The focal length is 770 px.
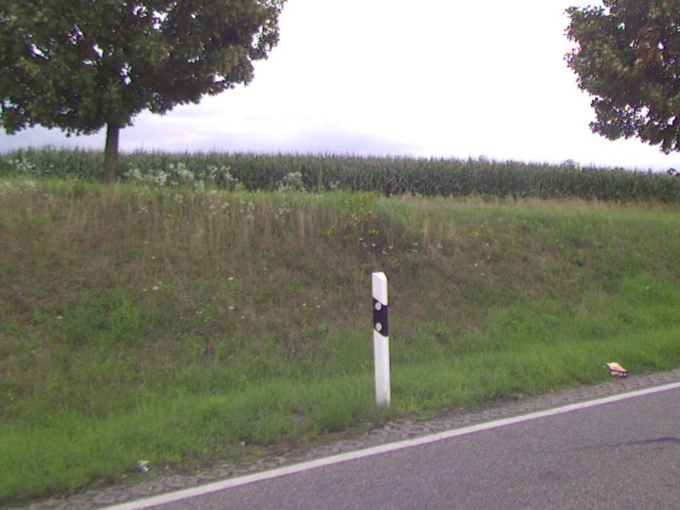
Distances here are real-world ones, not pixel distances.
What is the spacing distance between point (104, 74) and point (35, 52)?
4.90 feet

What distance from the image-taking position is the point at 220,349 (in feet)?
25.5

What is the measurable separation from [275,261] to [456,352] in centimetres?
243

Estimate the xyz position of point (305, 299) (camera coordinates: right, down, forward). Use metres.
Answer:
(-0.41, 0.51, 9.12)

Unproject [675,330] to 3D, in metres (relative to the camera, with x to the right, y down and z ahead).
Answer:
(4.16, 0.89, 9.33)

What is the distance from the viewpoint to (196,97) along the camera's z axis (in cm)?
2054

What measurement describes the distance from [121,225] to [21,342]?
7.23 ft

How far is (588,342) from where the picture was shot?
352 inches

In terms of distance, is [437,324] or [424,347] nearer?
[424,347]

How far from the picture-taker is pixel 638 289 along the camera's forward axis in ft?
37.1

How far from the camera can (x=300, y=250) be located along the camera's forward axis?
975cm

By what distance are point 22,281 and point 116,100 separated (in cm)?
1029

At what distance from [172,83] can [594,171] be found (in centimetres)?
2089

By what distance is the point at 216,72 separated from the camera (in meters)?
17.9

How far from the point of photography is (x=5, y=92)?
1713cm

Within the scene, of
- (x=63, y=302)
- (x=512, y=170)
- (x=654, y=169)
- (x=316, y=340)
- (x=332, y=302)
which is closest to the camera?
(x=63, y=302)

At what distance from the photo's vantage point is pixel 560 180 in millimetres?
33269

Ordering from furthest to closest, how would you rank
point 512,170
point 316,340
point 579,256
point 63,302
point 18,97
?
point 512,170 > point 18,97 > point 579,256 > point 316,340 > point 63,302

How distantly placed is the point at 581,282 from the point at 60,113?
1442 cm

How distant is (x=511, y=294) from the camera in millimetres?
10512

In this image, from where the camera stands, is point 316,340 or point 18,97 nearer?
point 316,340

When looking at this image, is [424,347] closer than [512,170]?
Yes

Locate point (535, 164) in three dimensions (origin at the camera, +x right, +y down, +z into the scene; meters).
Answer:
(8.96, -3.98, 34.52)
